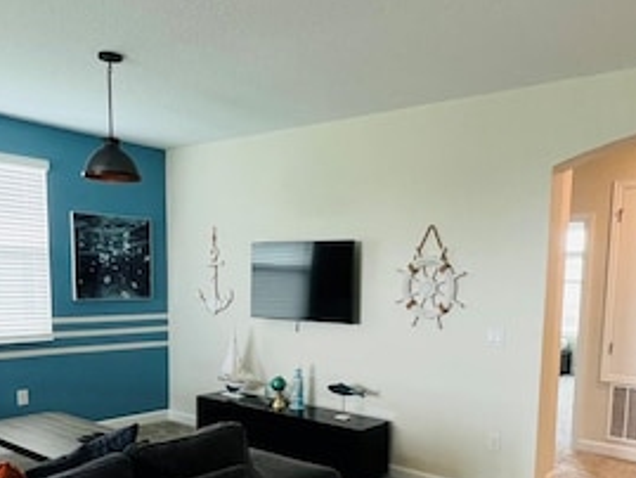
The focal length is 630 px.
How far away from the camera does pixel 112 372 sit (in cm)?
588

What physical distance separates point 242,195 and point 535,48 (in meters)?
2.94

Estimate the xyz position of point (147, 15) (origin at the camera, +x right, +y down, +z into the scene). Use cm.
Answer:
(-76, -97, 322)

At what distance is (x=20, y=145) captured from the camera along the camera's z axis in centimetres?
541

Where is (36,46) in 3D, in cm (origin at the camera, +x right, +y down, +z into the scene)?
(-145, -95, 370)

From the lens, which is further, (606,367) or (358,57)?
(606,367)

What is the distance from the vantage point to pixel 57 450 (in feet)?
12.0

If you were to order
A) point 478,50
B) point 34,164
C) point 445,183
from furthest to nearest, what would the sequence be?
point 34,164, point 445,183, point 478,50

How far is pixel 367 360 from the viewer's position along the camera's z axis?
4.70 meters

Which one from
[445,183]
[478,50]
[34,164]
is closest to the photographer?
[478,50]

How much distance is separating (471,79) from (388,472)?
2733mm

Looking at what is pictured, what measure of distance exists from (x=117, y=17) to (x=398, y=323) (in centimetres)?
254

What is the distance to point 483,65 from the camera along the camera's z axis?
3.66m

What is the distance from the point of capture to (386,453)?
175 inches

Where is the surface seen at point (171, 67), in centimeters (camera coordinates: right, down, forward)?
(-81, -92, 393)

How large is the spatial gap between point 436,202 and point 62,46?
2363mm

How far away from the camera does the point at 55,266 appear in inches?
219

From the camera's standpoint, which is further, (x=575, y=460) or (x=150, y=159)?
(x=150, y=159)

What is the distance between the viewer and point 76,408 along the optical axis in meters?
5.59

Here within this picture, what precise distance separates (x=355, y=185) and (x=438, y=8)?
6.54ft

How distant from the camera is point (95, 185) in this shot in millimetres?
5823

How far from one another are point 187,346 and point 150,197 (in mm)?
1437
